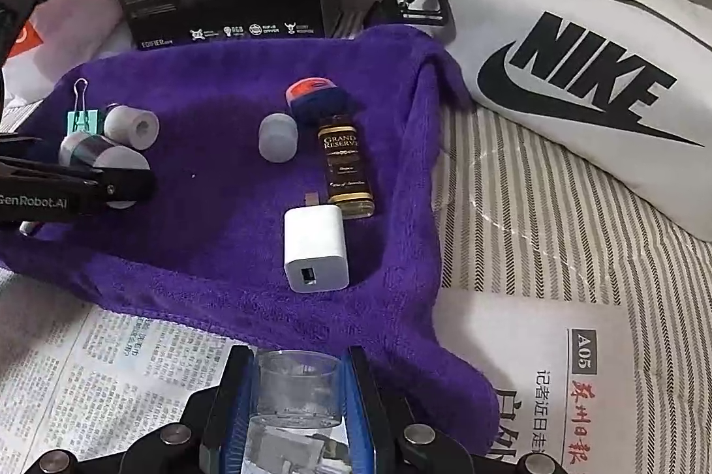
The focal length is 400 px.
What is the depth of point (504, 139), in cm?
23.0
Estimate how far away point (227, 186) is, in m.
0.23
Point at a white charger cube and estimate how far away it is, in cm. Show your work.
Location: (316, 249)
Edges: (285, 252), (345, 245)
Apparent size = √((345 − 285)² + (252 − 245)²) = 60 px
True size ≈ 2.5 cm
Distance = focal length × true size / apparent size = 400 × 2.5 / 60 = 16.7 cm
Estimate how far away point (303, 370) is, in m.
0.12
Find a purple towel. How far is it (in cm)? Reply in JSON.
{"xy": [196, 255], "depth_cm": 20.6}
